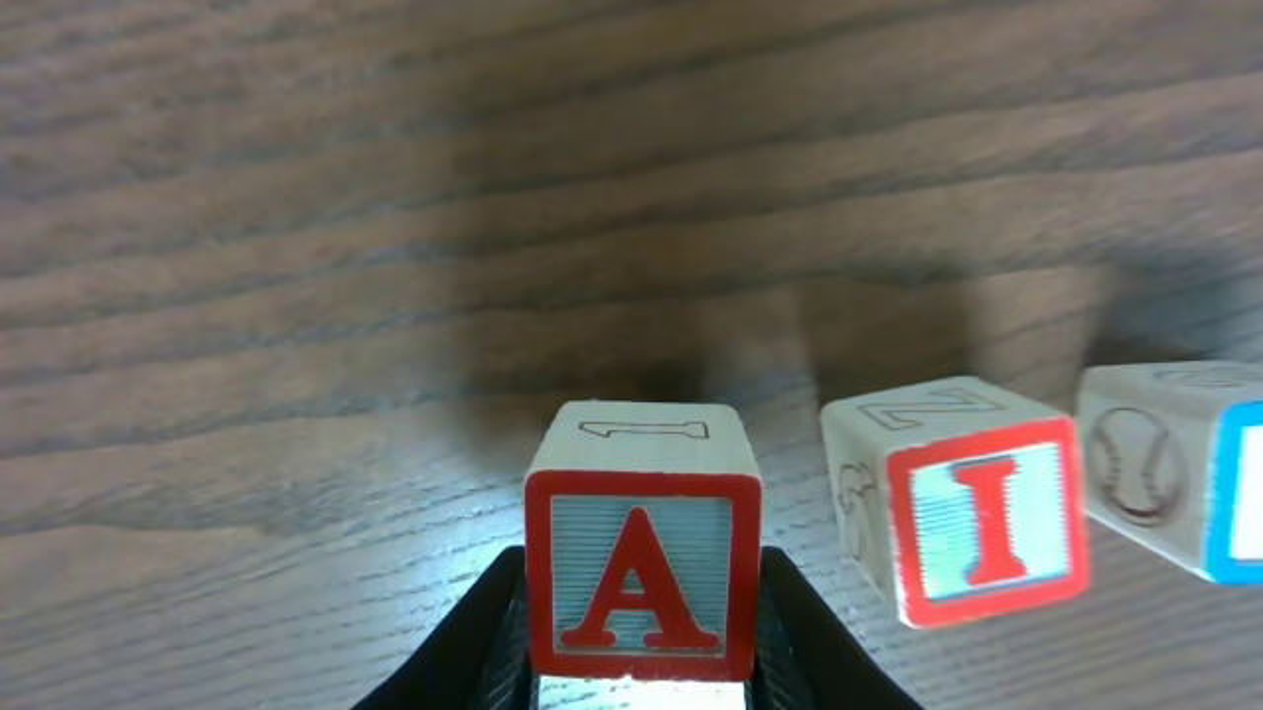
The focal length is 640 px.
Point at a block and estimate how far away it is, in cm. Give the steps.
Pixel: (642, 476)
Endpoints: (528, 537), (758, 544)
Span in the image = sqrt((758 - 528)**2 + (544 - 537)**2) = 230 px
True span ~ 2.9 cm
Distance = focal length * true span / span in the image = 640 * 2.9 / 230 = 8.1 cm
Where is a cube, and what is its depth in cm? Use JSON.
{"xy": [1169, 413], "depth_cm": 10.3}
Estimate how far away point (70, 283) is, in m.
0.12
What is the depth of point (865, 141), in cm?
11.6
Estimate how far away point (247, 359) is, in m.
0.12
